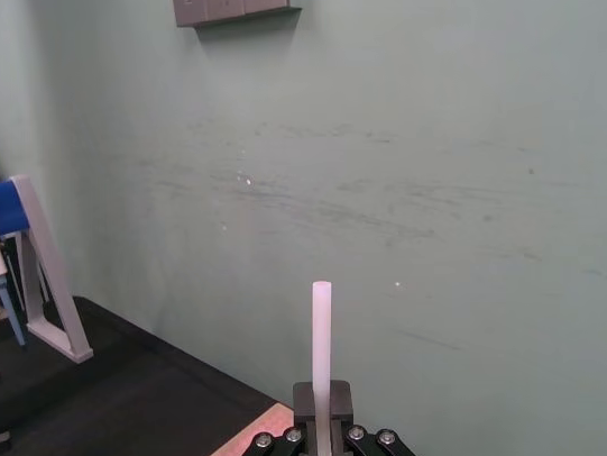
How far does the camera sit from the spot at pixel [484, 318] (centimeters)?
65.5 centimeters

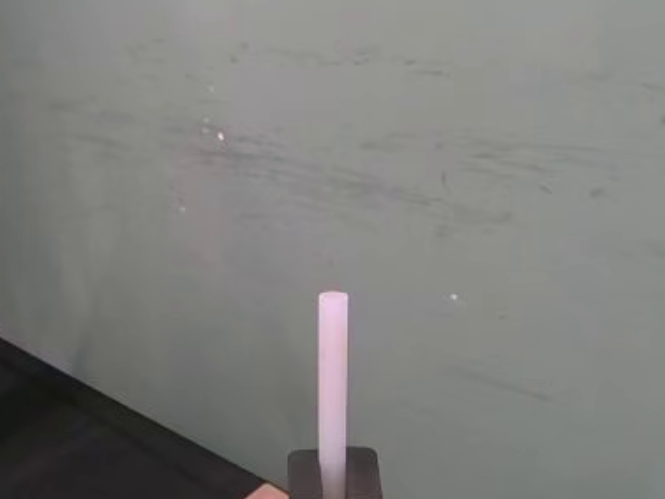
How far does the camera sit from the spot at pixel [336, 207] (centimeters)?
79.2 centimeters

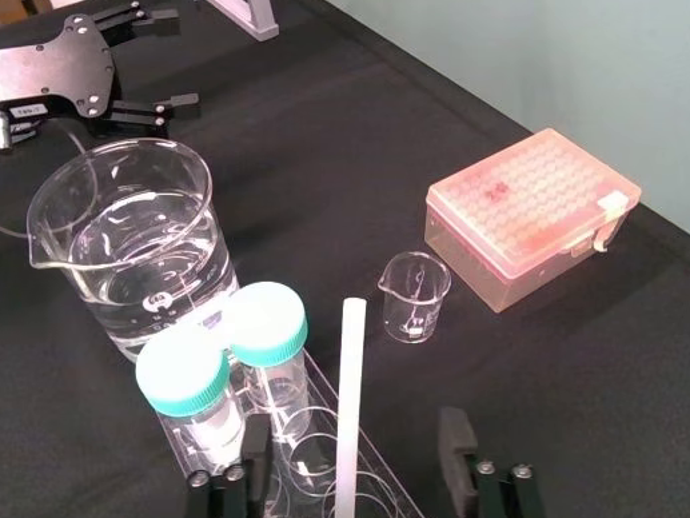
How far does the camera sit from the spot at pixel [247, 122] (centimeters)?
49.6 centimeters

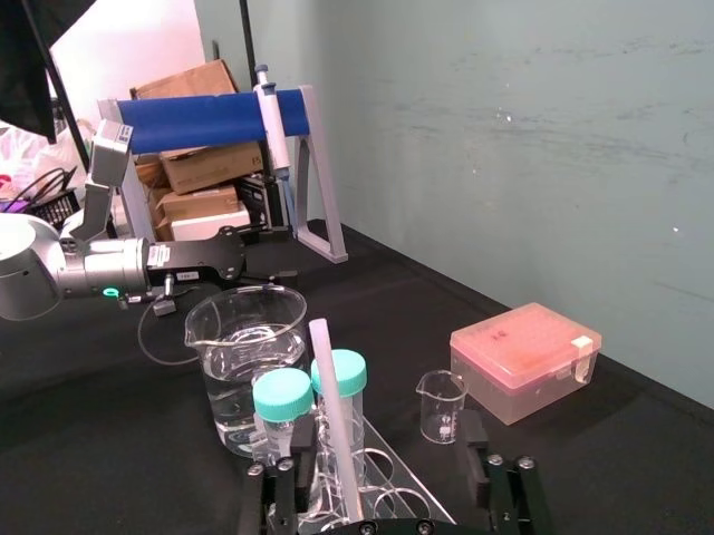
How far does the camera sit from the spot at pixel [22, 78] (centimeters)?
102.7 centimeters

